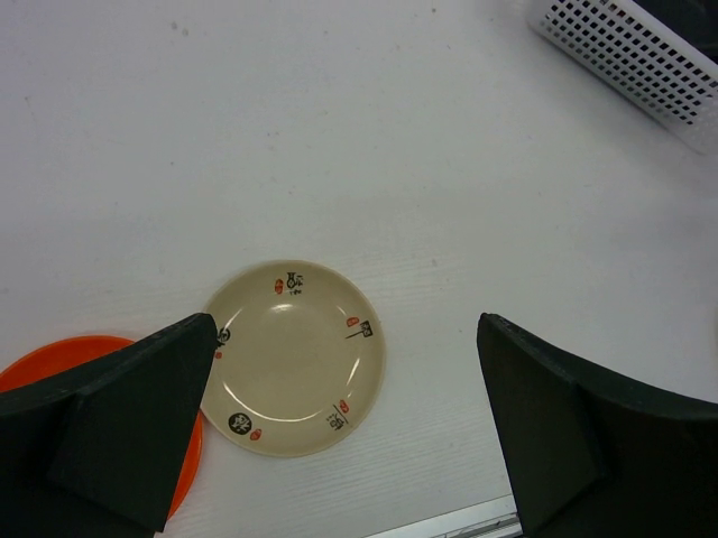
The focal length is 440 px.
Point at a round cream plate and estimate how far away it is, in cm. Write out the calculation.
Pixel: (297, 369)
Edge pixels: (289, 455), (299, 261)
Size in the image = sqrt((299 - 289)**2 + (455 - 261)**2) = 194 px
Physical size ~ 14.9 cm
Depth = focal length * physical size / size in the image = 440 * 14.9 / 194 = 33.8 cm
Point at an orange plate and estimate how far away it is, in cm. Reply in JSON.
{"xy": [68, 353], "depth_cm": 30.5}
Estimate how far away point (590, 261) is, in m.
0.44
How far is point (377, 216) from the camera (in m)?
0.40
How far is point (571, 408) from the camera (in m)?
0.08
